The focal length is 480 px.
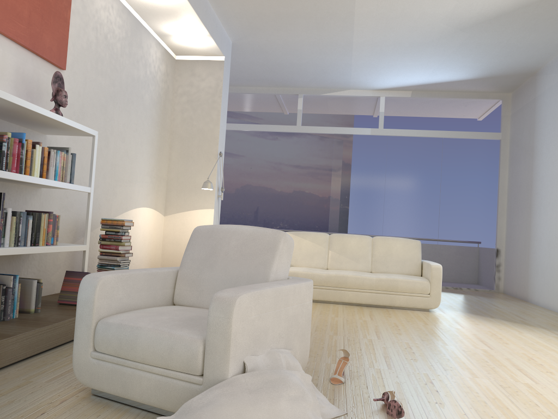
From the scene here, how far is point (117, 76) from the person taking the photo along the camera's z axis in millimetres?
5186

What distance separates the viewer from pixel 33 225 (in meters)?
3.29

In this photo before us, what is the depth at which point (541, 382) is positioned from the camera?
3.03 meters

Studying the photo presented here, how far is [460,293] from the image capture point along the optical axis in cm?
798

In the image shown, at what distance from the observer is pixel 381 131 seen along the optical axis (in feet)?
29.5

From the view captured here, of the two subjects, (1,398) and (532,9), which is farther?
(532,9)

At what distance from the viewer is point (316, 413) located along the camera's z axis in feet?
6.69

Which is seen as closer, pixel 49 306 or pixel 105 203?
pixel 49 306

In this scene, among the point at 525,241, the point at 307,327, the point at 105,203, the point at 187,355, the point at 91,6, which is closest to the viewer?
the point at 187,355

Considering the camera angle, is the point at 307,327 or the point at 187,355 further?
the point at 307,327

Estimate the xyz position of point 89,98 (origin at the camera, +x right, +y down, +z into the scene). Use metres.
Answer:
(-1.83, -1.07, 4.66)

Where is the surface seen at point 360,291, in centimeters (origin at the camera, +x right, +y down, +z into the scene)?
(98, 98, 582)

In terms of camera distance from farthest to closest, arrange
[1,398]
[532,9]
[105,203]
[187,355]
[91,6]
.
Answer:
[532,9] > [105,203] > [91,6] > [1,398] > [187,355]

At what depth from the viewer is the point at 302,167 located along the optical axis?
15283mm

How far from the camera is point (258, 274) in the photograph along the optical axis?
2.58 m

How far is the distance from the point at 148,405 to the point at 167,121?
507 centimetres

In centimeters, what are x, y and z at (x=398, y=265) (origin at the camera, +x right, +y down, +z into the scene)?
(156, 74, 631)

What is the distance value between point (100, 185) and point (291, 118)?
11.2 meters

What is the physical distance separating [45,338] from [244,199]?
11254 mm

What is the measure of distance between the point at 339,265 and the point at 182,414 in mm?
4733

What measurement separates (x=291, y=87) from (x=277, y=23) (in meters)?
2.83

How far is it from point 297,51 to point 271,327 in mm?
5909

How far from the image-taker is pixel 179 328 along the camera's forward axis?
7.03 ft
